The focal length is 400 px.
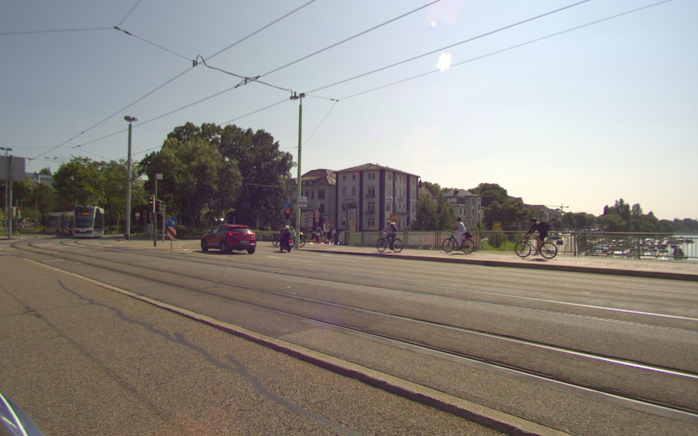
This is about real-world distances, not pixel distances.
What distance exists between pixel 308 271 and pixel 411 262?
678 cm

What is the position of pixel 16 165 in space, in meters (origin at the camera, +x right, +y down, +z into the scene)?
(-33.64, -5.18, 38.71)

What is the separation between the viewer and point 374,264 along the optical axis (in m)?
15.3

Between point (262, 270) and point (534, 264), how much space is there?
32.8 feet

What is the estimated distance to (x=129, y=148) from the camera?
1637 inches

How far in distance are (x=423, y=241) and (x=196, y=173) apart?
36700mm

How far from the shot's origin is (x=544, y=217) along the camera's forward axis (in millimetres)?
17314

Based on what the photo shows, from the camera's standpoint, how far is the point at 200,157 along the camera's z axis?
57468 millimetres

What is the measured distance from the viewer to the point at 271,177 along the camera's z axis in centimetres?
7383

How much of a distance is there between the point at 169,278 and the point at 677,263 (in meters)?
16.9

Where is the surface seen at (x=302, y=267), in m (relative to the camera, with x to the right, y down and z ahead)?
(-1.52, 1.57, 12.95)

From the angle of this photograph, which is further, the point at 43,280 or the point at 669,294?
the point at 43,280

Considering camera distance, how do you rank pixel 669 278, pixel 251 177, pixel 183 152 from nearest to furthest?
1. pixel 669 278
2. pixel 183 152
3. pixel 251 177

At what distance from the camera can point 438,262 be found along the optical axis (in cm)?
1738

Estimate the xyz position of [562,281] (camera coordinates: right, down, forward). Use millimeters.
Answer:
(5635, 1641, 10918)

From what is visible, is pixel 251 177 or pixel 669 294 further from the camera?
pixel 251 177

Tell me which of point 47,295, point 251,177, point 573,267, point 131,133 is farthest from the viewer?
point 251,177

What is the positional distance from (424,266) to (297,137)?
1636cm

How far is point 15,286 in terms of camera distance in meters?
8.76

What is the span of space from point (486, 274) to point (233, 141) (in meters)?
70.1

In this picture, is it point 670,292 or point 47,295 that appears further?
point 670,292

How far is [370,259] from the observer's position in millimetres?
18273

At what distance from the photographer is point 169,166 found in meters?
49.4
